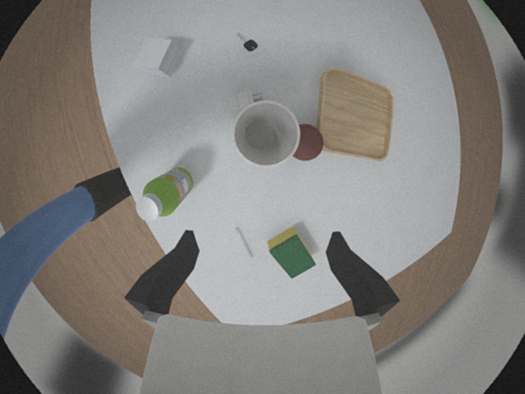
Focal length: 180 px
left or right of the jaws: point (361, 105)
right

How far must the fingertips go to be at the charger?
20.5 cm

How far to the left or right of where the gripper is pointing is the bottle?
11.8 cm left

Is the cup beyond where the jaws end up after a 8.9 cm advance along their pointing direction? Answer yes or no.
yes

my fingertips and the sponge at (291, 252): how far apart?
22.3 cm

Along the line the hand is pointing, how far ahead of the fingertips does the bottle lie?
9.0 cm

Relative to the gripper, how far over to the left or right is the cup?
0.3 cm right

